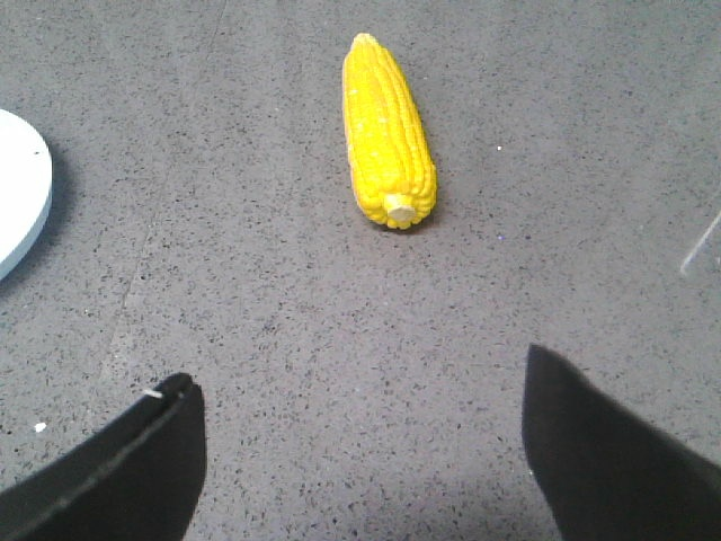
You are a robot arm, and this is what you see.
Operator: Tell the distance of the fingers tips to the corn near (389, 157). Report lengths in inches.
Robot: 9
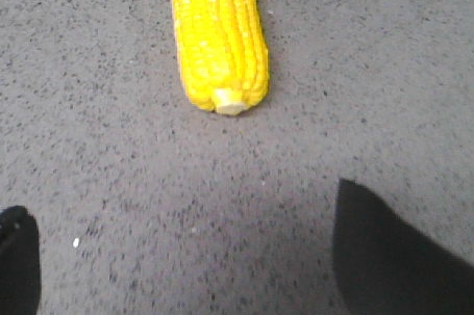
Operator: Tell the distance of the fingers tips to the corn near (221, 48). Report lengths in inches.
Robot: 7
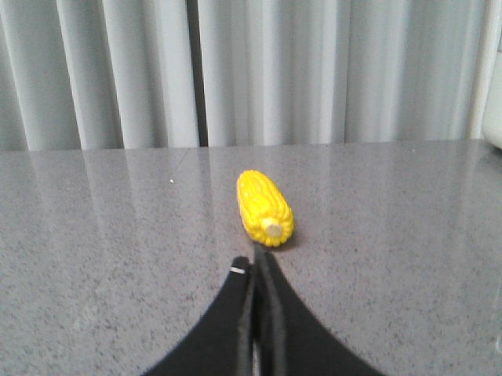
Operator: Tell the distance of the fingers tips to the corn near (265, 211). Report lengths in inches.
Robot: 10
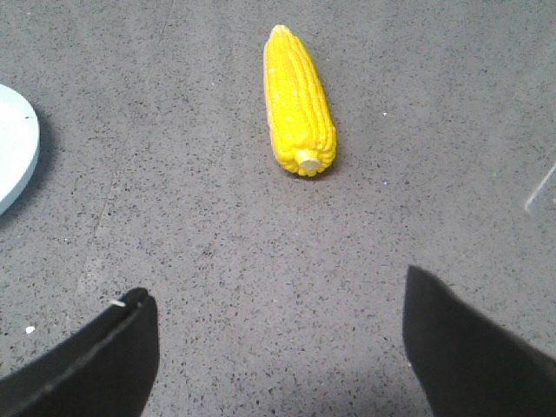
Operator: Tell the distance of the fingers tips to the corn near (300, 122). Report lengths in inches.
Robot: 9
